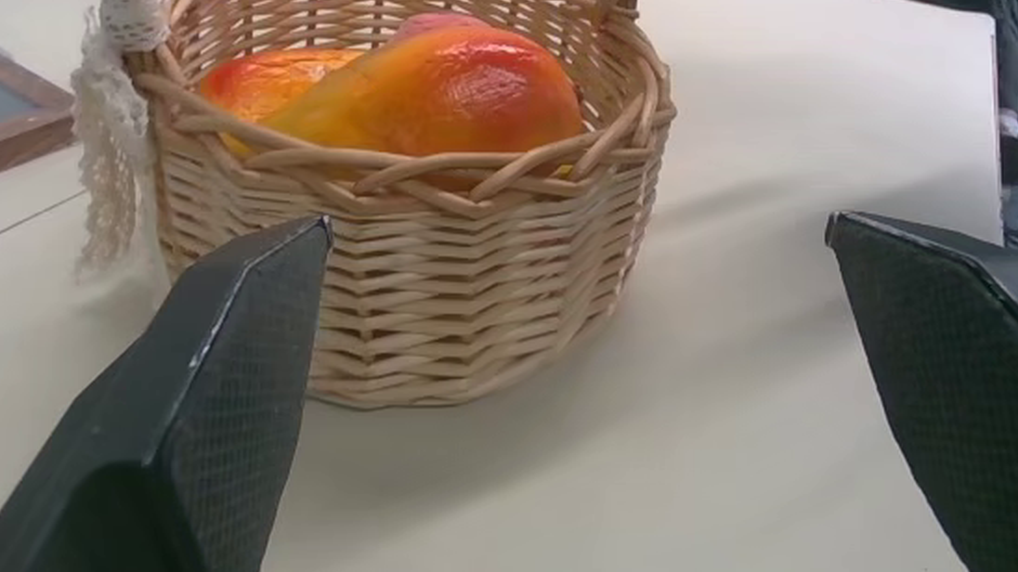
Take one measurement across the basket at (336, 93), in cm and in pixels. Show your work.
True size ≈ 21.5 cm
Edges: (78, 125), (654, 54)
Size in the image = √((654 - 78)² + (125 - 54)²) = 580 px
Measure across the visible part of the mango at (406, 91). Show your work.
True size ≈ 9.7 cm
Edges: (302, 95), (571, 85)
Size in the image = √((571 - 302)² + (95 - 85)²) = 269 px
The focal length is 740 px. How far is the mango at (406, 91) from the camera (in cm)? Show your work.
Distance from the camera = focal length · true size / size in the image = 740 · 9.7 / 269 = 26.7 cm
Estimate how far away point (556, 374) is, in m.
0.264
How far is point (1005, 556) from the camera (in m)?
0.067
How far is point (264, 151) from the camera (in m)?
0.205
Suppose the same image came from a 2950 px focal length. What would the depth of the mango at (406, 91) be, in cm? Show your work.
Distance from the camera = focal length · true size / size in the image = 2950 · 9.7 / 269 = 106.4 cm
